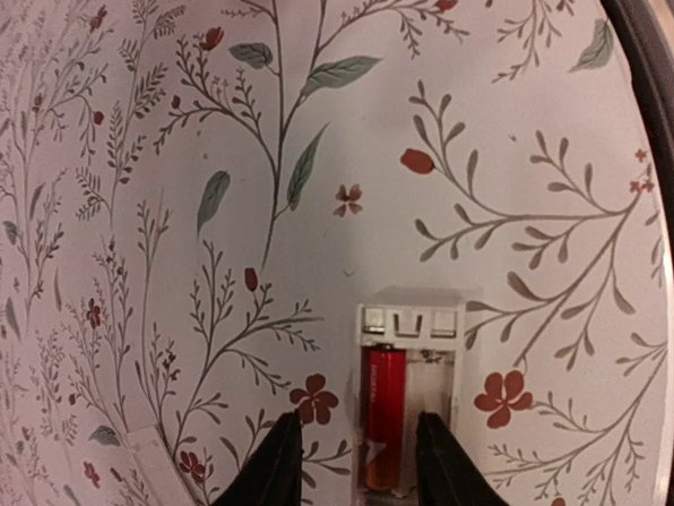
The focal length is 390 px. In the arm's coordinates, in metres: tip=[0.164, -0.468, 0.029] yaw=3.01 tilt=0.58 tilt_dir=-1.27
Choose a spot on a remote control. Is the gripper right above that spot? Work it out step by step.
Remote control: at (409, 327)
Spot straight below the gripper: (378, 401)
Gap right in the image ≈ 0.009 m
Gap up in the image ≈ 0.023 m
Image right, in the arm's axes = (cos(yaw), sin(yaw)) = (cos(3.01), sin(3.01)) = (-0.991, 0.131)
Image up, in the arm's axes = (-sin(yaw), cos(yaw)) = (-0.131, -0.991)
Move = gap right · image right + gap up · image up = 0.009 · (-0.991, 0.131) + 0.023 · (-0.131, -0.991) = (-0.012, -0.022) m
Goal = tip + move = (0.164, -0.468) + (-0.012, -0.022) = (0.152, -0.490) m
Distance to move = √((-0.012)² + (-0.022)²) = 0.025 m
Lined up (within 0.02 m)? 0.025 ≥ 0.02, so no
